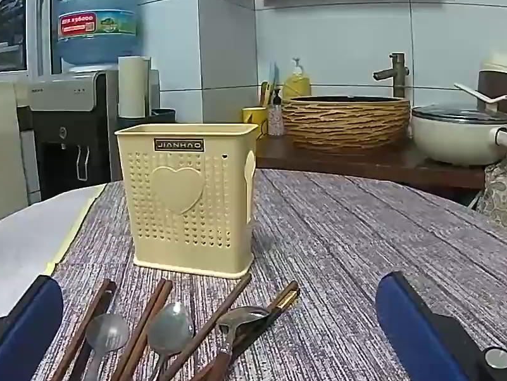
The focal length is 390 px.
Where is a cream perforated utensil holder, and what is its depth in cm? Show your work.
Position in the image: (187, 199)
Opposite edges: (126, 200), (252, 200)
Span in the image = 252 − 126 = 126 px
True span ≈ 13.6 cm
Depth = focal length × true span ÷ span in the image = 390 × 13.6 ÷ 126 = 42.1 cm
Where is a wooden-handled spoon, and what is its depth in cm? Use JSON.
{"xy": [216, 380], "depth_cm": 23.5}
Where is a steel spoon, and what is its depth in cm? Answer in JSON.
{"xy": [170, 329], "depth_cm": 29.2}
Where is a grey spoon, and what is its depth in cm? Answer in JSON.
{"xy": [107, 334], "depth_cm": 28.5}
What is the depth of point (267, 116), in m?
1.339
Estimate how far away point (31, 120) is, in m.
1.152
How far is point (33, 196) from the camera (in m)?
1.196
